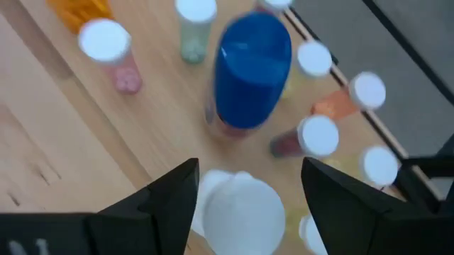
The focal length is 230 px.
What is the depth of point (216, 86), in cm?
12.9
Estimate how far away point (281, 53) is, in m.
0.116
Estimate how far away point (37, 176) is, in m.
0.202
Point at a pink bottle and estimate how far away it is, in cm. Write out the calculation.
Position in the image: (104, 38)
Opposite edges: (102, 65), (130, 40)
Size in pixels = sqrt((130 - 102)^2 + (65 - 40)^2) = 38 px
Physical size: about 2.2 cm
Depth = focal length * physical size / size in pixels = 230 * 2.2 / 38 = 13.3 cm
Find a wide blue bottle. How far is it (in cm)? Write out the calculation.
Position in the image: (254, 49)
Opposite edges: (215, 68), (285, 82)
Size in pixels = sqrt((285 - 215)^2 + (82 - 68)^2) = 71 px
Physical size: about 3.7 cm
Depth = focal length * physical size / size in pixels = 230 * 3.7 / 71 = 12.0 cm
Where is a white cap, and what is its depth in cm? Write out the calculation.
Position in the image: (317, 128)
Opposite edges: (298, 136), (338, 136)
Size in pixels = 338 - 298 = 40 px
Physical size: about 2.6 cm
Depth = focal length * physical size / size in pixels = 230 * 2.6 / 40 = 14.9 cm
